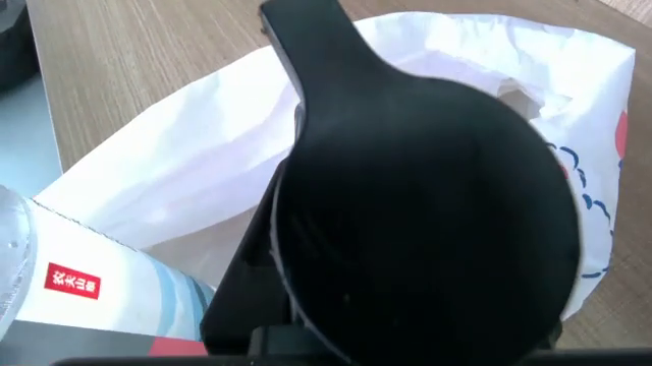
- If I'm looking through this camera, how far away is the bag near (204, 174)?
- The bag near (204, 174) sits about 21.1 cm away.
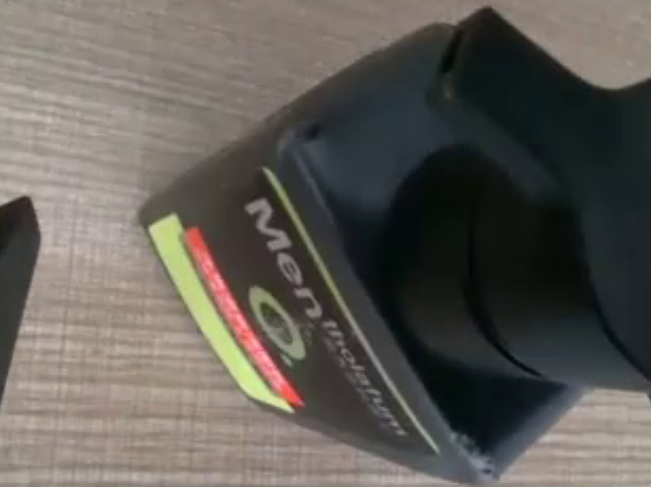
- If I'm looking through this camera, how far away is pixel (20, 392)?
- Pixel (20, 392) sits about 16.5 cm away.
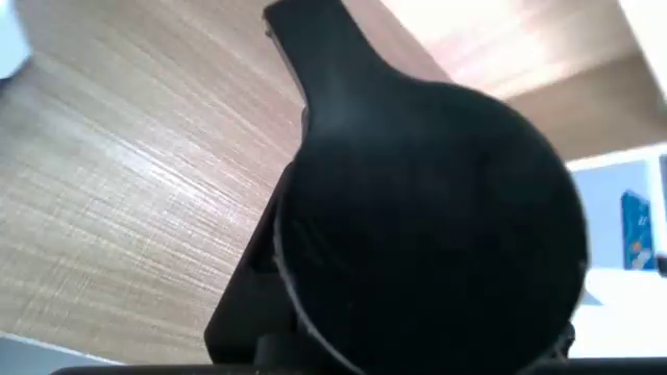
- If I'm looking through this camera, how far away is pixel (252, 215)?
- Pixel (252, 215) sits about 30.6 cm away.
